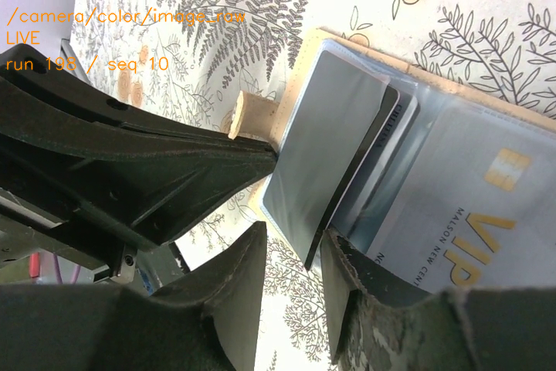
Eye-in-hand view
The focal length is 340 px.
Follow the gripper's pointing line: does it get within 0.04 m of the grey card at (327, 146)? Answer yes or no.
Yes.

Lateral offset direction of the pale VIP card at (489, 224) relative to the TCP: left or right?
Right.

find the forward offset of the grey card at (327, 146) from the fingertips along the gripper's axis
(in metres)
Approximately 0.028 m.

